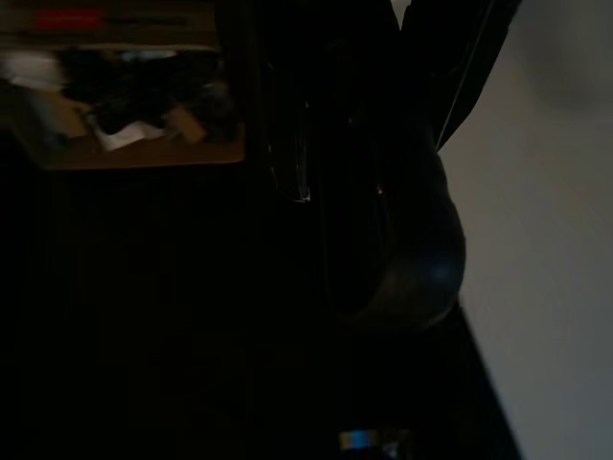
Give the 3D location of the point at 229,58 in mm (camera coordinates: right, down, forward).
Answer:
(-13, -30, 63)

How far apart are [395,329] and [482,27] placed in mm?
51

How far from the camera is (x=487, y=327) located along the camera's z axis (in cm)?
43.0

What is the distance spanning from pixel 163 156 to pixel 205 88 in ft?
0.571

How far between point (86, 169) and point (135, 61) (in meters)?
0.264

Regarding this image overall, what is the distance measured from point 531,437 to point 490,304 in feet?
0.460

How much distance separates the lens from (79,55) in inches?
24.08

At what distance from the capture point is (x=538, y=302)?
44.2cm

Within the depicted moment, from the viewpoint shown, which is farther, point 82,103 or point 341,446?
point 82,103

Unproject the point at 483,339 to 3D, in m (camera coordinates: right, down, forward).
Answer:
(0.200, 0.117, 0.424)

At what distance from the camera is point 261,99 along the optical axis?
67 mm

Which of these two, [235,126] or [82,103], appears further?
[235,126]

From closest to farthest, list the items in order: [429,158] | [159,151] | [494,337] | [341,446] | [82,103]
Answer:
[429,158], [494,337], [341,446], [82,103], [159,151]

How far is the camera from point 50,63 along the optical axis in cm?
61.3

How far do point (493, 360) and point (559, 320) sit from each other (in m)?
0.097

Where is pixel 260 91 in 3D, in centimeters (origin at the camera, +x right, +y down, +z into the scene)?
(-0.8, -2.5, 6.6)

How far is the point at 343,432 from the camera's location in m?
0.553

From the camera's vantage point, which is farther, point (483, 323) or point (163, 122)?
point (163, 122)

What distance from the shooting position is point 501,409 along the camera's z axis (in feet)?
1.283

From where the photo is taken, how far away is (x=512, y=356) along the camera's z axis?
0.413m

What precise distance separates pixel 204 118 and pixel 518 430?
30.95 inches

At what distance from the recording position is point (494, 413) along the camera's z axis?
39.6cm

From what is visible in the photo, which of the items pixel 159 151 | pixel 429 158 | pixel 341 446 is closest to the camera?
pixel 429 158
